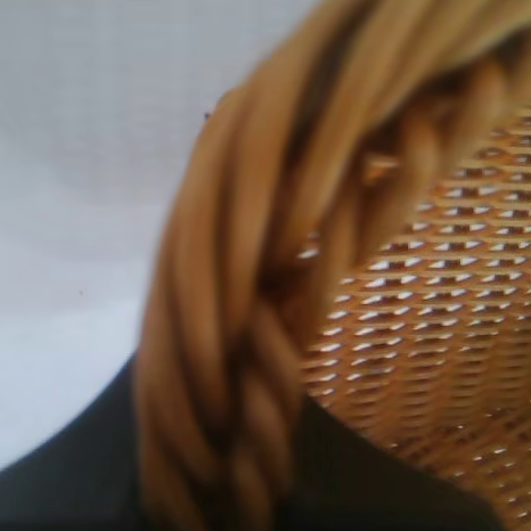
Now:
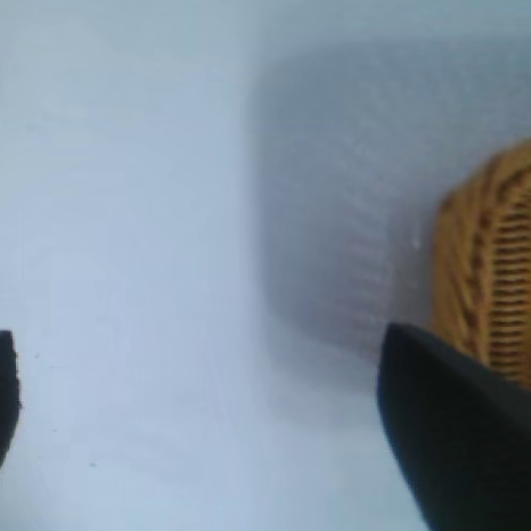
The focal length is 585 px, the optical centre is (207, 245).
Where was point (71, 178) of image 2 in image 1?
out of view
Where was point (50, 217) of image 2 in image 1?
out of view
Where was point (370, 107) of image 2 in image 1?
out of view
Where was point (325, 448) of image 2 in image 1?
[38, 418]
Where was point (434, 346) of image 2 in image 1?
on the gripper
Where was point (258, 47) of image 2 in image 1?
out of view
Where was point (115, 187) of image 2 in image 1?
out of view
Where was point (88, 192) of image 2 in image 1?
out of view
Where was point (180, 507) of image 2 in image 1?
out of view
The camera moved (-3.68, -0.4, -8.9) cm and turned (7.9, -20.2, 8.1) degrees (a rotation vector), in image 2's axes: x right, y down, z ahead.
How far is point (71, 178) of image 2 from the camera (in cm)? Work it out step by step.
In image 1: out of view, so can't triangulate
Estimated depth ≈ 29.4 cm
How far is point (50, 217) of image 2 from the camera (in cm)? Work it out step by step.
In image 1: out of view, so can't triangulate
Estimated depth ≈ 29.6 cm
